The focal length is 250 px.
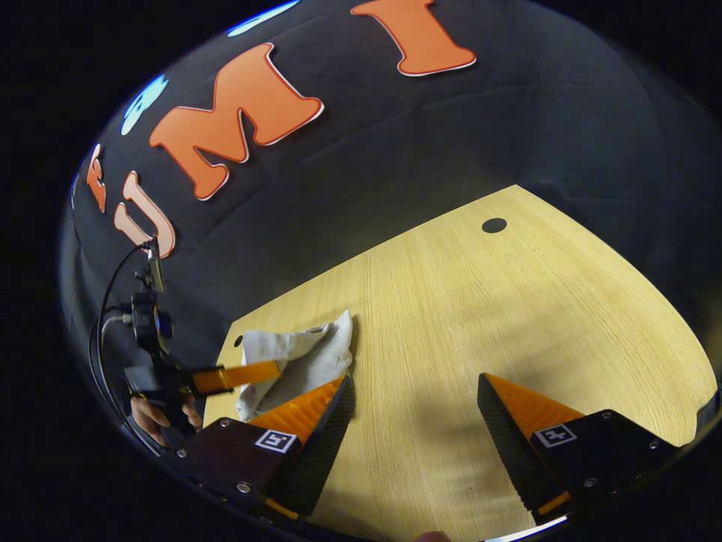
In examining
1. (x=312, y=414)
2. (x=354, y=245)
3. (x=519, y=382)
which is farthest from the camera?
(x=354, y=245)

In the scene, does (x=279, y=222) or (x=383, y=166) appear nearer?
(x=383, y=166)

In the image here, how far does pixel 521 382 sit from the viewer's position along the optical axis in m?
0.208

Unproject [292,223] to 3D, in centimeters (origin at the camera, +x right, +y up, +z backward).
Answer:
(-16.8, 12.9, -55.9)

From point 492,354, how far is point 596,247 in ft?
0.923

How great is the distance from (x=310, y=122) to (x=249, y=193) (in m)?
0.220

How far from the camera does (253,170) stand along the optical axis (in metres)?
0.446

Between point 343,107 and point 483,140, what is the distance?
312 millimetres

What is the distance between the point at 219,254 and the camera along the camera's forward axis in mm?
607

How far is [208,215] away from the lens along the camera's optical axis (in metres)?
0.513

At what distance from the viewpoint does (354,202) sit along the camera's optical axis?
1.738 ft

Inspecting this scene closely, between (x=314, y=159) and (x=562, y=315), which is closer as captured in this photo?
(x=562, y=315)

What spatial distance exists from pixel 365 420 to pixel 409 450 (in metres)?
0.085

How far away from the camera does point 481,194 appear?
522mm

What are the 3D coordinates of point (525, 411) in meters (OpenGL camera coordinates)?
(0.074, -0.077, -0.076)

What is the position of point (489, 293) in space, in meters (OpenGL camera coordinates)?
(0.198, -0.039, -0.335)

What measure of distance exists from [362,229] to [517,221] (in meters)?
0.361

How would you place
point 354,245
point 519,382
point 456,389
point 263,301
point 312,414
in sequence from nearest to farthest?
point 312,414 < point 519,382 < point 456,389 < point 354,245 < point 263,301

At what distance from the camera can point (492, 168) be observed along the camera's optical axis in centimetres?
46.3

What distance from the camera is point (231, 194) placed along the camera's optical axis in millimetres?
482

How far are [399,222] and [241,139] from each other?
44.3 centimetres

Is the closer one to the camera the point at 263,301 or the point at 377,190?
the point at 377,190

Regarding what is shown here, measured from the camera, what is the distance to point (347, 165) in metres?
0.461
